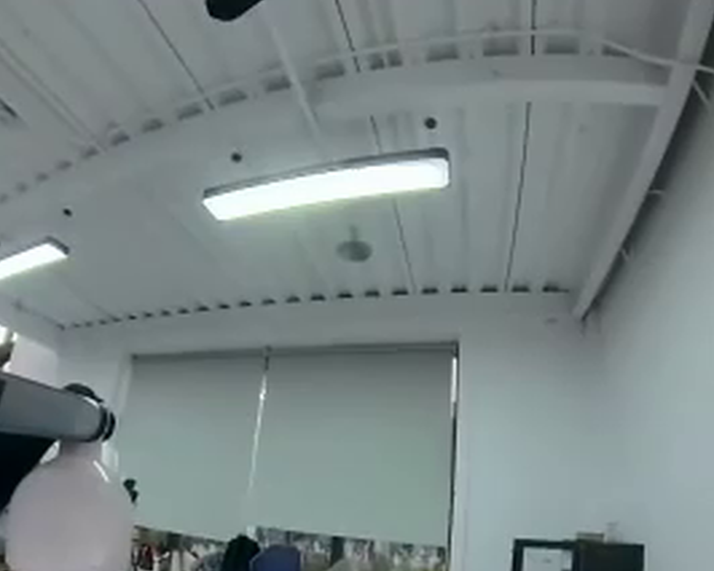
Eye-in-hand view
In camera coordinates, the surface at (624, 365) has a depth of 2.41 m.
The surface at (422, 304) is at a depth of 3.55 m.
The camera sees the surface at (293, 73) at a depth of 1.71 m.
As the crow flies, the surface at (224, 449) to the surface at (624, 365) is 3.46 m.
In the depth comparison of the surface at (581, 288) and the surface at (224, 449), the closer one is the surface at (581, 288).
From the lens, the surface at (213, 105) is about 2.07 m away.
